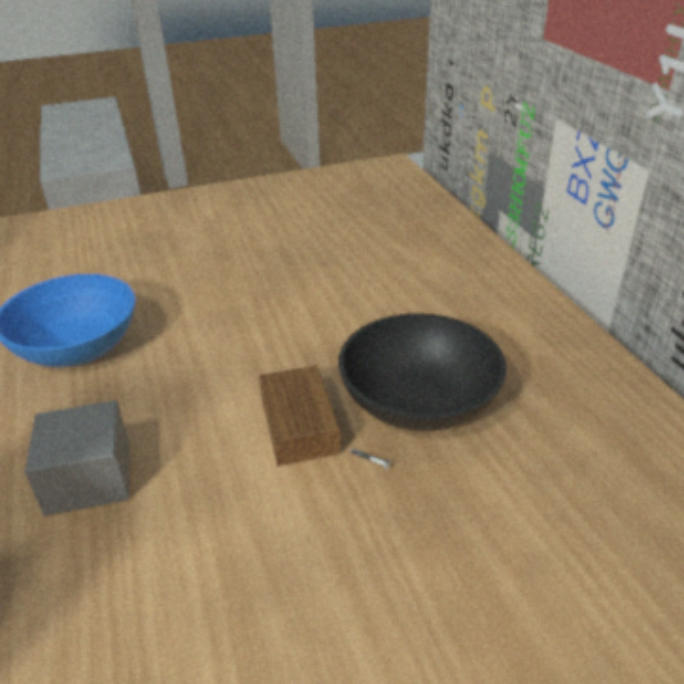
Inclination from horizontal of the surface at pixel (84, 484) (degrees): 90
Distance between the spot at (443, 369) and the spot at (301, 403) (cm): 9.1
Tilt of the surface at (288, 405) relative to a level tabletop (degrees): 0
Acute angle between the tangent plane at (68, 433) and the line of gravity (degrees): 90
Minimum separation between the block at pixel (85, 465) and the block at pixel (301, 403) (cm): 7.3
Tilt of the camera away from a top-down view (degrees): 53
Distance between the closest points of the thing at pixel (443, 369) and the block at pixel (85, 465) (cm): 11.3
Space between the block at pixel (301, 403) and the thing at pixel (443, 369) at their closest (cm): 1.0
